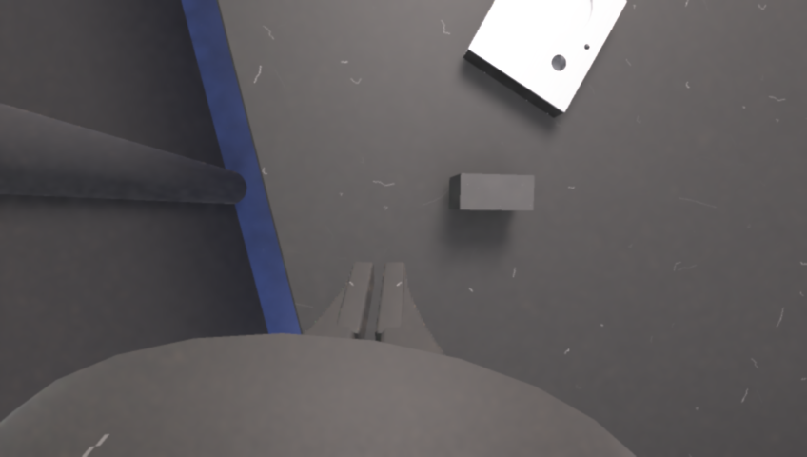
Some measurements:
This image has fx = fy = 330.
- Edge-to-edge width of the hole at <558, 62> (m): 0.014
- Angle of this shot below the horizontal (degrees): 83
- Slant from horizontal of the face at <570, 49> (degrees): 0
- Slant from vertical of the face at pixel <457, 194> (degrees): 2
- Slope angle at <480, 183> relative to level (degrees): 0
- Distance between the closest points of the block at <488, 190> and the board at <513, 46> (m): 0.064
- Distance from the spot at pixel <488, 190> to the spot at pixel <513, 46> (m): 0.121
